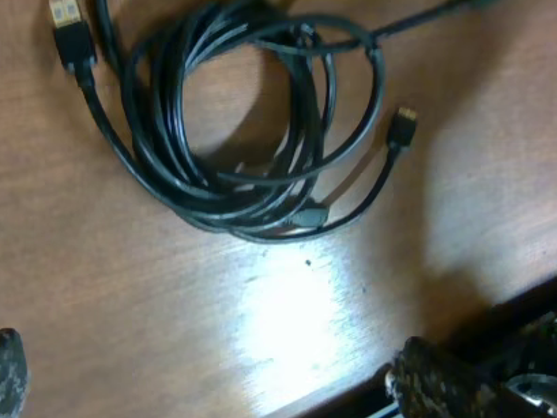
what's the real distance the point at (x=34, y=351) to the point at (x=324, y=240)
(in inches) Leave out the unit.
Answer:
7.3
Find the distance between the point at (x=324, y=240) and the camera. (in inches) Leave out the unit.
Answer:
11.8
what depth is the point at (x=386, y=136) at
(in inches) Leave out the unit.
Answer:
11.9
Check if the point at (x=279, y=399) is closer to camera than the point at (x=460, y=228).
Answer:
yes
